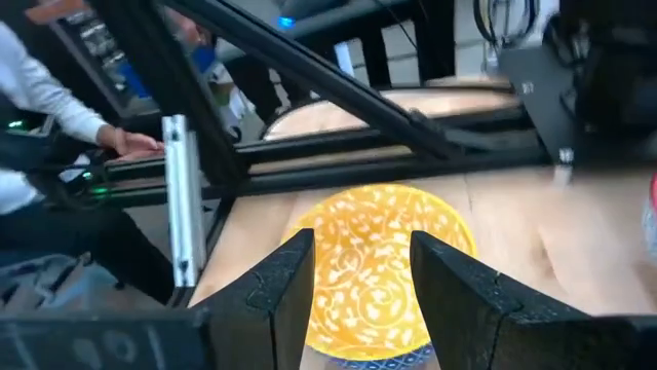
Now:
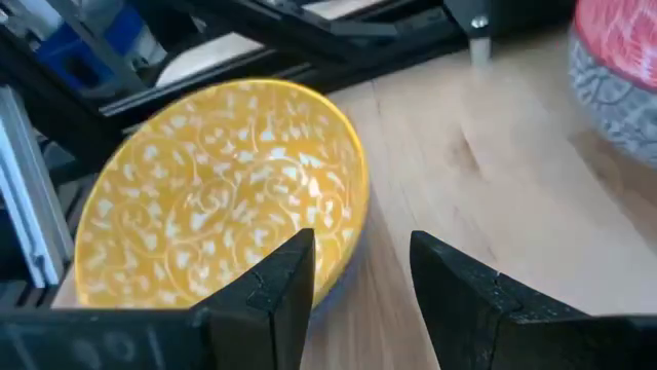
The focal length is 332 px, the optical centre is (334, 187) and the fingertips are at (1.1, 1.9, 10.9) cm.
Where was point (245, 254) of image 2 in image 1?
[367, 307]
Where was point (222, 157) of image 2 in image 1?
[358, 234]
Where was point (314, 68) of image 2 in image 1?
[418, 157]
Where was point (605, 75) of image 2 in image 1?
out of view
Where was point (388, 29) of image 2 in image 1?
[487, 141]
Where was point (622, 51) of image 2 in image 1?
out of view
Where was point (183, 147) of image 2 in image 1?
[336, 222]
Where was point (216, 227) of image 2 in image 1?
[345, 283]
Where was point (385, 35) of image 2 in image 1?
[485, 147]
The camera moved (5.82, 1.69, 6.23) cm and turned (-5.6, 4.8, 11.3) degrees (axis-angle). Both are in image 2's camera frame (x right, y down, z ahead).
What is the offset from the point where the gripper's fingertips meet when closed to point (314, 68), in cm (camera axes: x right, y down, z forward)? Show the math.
Same point in image 1: (418, 157)
Lens distortion: small
With the camera's turn undone = (418, 157) rotated by (5.6, -4.8, -11.3) degrees = (380, 112)
Parallax in x = 380 − 314 = 66 px
Pixels from centre = 380 − 334 = 46 px
Depth = (focal length × move right − pixels from centre × move ahead) / parallax = (332 × 5.82 − 46 × 6.23) / 66 = (1932.24 − 286.58) / 66 = 1645.66 / 66 = 24.9 cm
Right of the camera = (x − centre x) × depth / focal length = (314 − 334) × 24.9 / 332 = -1.5 cm
Down from the camera = (y − centre y) × depth / focal length = (68 − 187) × 24.9 / 332 = -8.9 cm
From the fingertips = (right, down, depth) − fingertips = (-1.5, -8.9, 24.9) − (1.1, 1.9, 10.9) = (-2.6, -10.8, 14.0) cm
Between the fingers? no
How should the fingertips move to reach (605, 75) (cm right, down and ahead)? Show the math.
Same point in image 1: out of view, so can't triangulate
Depth ≈ 11.4 cm
Right of the camera = (x − centre x) × depth / focal length = (605 − 334) × 11.4 / 332 = 9.3 cm
Down from the camera = (y − centre y) × depth / focal length = (75 − 187) × 11.4 / 332 = -3.8 cm
From the fingertips = (right, down, depth) − fingertips = (9.3, -3.8, 11.4) − (1.1, 1.9, 10.9) = (8.2, -5.7, 0.5) cm
Between the fingers? no
